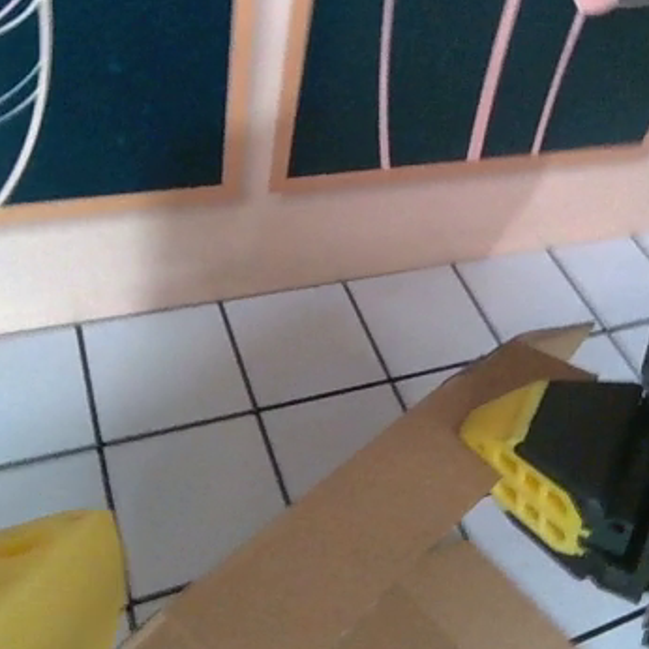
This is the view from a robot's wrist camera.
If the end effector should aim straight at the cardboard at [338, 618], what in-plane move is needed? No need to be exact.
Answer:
2 centimetres left and 13 centimetres down should do it.
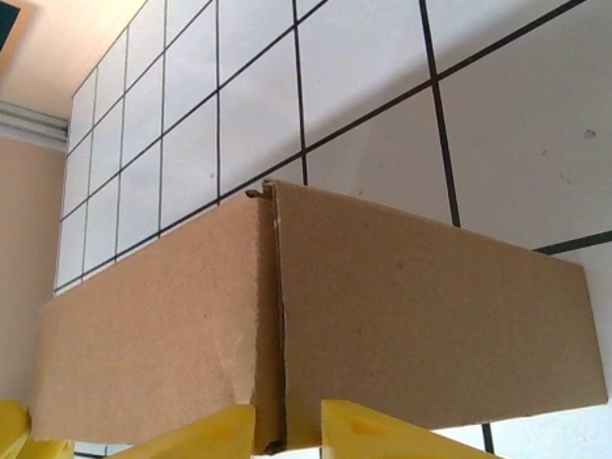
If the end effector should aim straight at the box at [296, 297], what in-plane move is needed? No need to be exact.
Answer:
0 centimetres right and 2 centimetres up should do it.
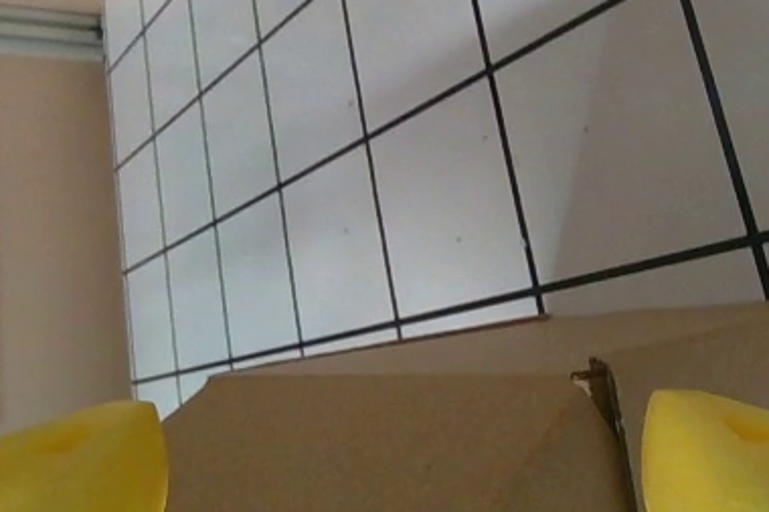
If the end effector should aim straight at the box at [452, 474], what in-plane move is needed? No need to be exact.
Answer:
1 centimetre right and 3 centimetres down should do it.
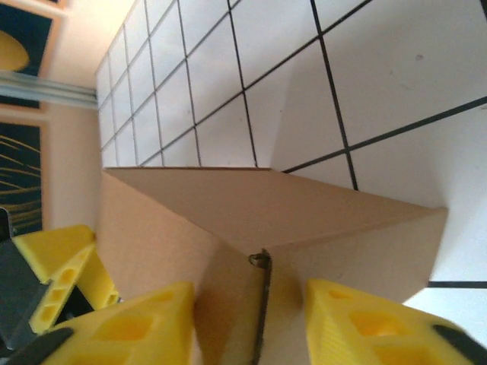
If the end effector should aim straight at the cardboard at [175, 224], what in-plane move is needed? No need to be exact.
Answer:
3 centimetres left and 1 centimetre up should do it.
